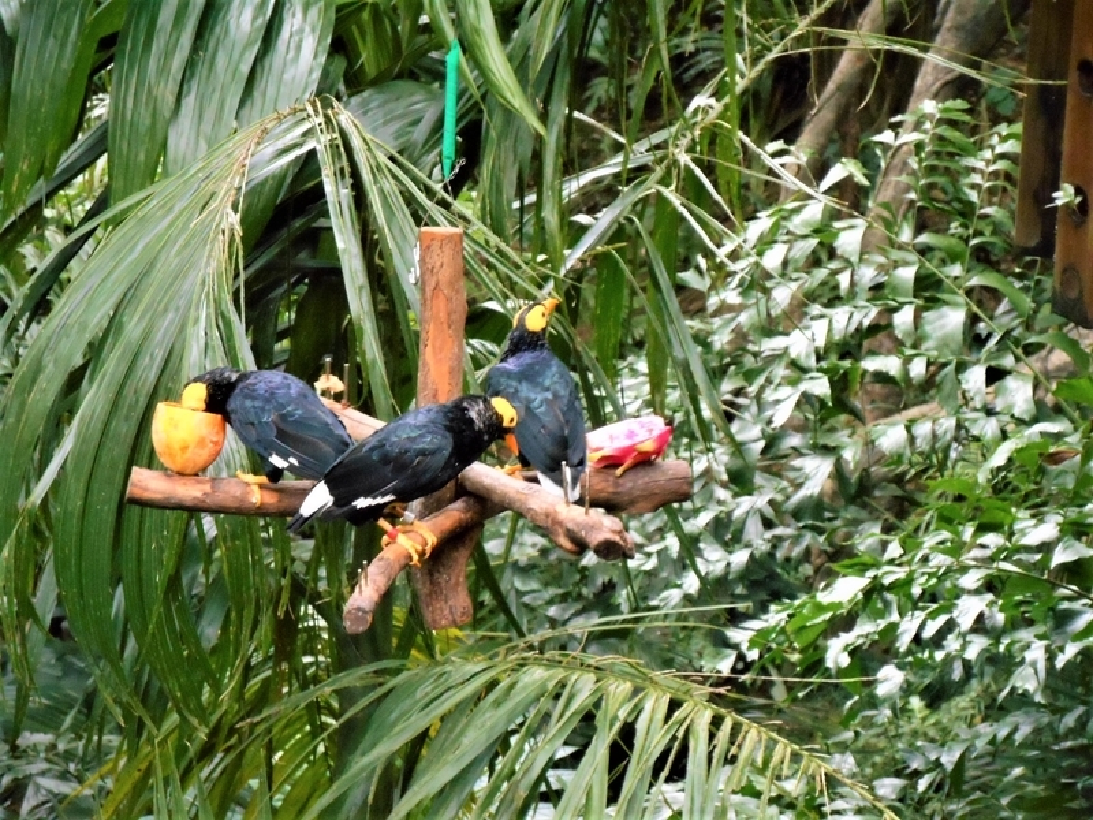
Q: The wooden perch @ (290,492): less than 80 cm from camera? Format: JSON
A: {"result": false}
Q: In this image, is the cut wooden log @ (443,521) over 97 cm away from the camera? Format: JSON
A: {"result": true}
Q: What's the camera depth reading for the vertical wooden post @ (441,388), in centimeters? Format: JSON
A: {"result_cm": 195}
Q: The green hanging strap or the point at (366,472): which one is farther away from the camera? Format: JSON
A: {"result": "green hanging strap"}
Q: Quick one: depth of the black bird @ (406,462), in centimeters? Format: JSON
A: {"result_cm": 173}
